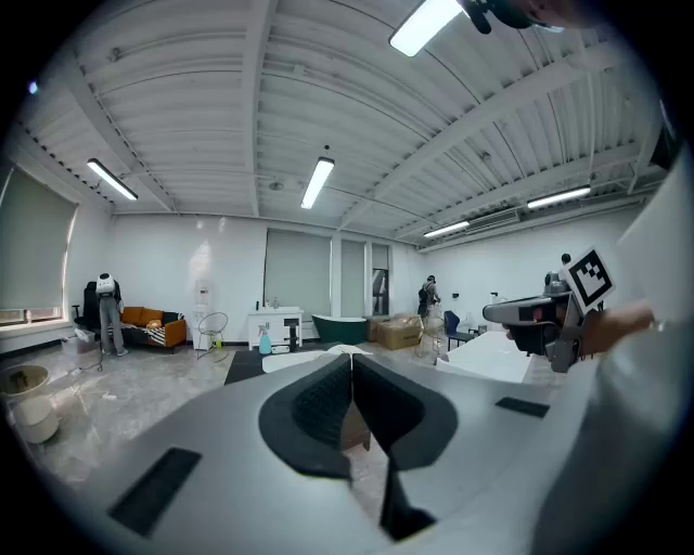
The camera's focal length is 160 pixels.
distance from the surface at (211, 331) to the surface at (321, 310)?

92.1 in.

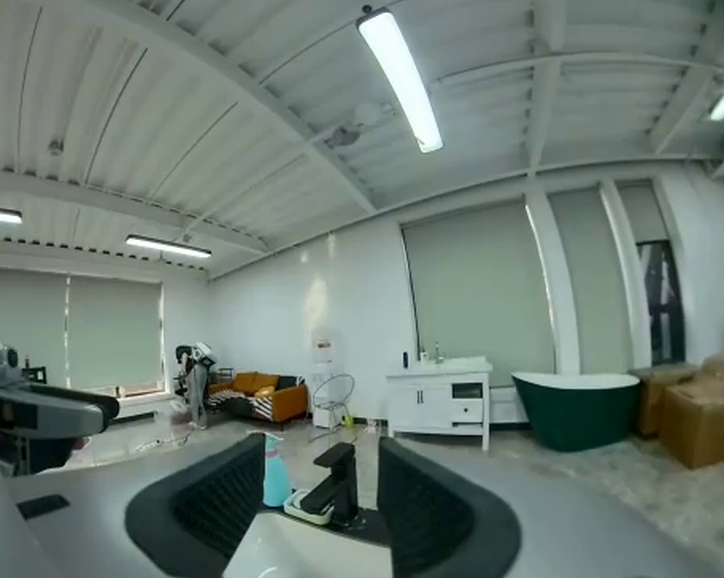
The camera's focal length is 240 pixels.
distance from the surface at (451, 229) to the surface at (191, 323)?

190.7 in.

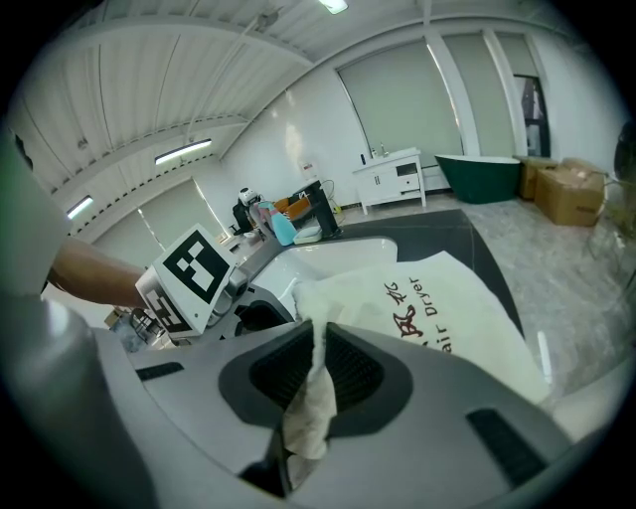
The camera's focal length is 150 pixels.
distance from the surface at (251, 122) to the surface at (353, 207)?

121.5 in.

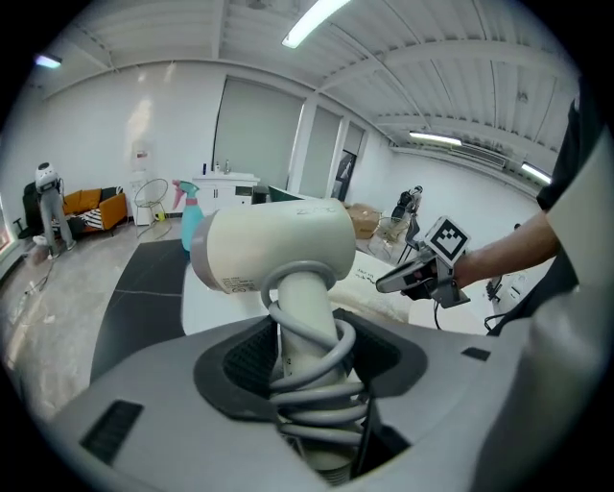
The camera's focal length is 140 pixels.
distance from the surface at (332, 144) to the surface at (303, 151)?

32.4 in.

